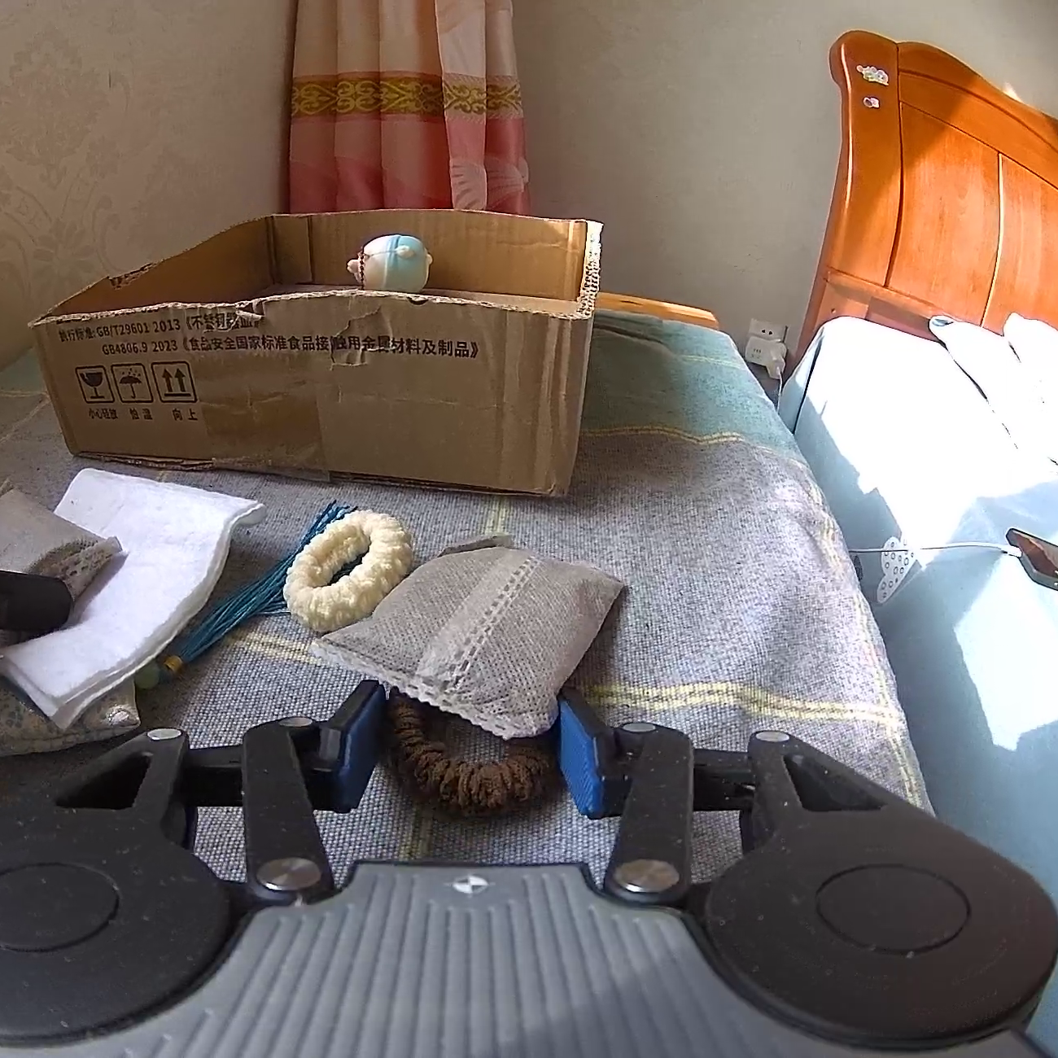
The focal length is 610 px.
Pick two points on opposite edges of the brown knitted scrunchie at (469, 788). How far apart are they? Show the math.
Physical span ≈ 3.9 cm
Edge pixels: (394, 743), (546, 790)
Span in the image = √((546 - 394)² + (790 - 743)²) = 159 px
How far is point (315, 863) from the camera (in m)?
0.06
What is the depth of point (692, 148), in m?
0.92
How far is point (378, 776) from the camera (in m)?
0.15
